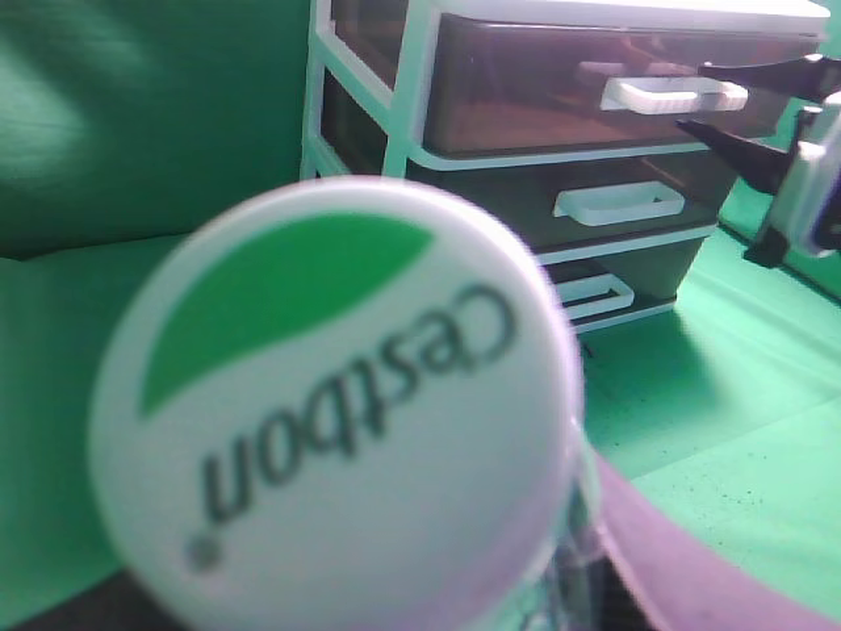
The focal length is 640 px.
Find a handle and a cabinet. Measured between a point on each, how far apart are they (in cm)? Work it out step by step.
Handle: at (673, 93), depth ≈ 41.6 cm
Cabinet: at (406, 99), depth ≈ 39.9 cm
Difference across the image ≈ 17.0 cm
Depth difference = 41.6 - 39.9 = 1.7 cm
Total distance = √(difference across the image² + depth difference²) = √(17.0² + 1.7²) = 17.1 cm
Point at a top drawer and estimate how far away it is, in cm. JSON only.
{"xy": [526, 80], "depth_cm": 39.3}
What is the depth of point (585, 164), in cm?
46.4
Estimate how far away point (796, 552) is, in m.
0.448
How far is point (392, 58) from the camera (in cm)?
42.3
